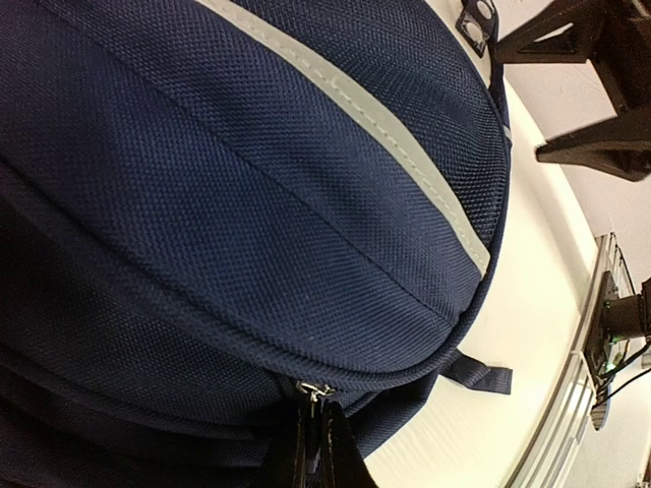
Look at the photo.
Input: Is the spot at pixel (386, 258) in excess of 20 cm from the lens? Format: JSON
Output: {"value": false}
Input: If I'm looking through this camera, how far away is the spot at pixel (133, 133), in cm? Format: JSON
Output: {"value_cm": 6.4}
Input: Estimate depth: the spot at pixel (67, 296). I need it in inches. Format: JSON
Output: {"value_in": 3.0}
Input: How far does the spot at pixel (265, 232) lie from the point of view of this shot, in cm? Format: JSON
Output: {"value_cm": 7.7}
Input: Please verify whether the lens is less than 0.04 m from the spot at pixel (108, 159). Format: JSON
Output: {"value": false}
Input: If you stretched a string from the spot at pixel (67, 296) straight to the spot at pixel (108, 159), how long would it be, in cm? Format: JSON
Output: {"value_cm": 4.3}
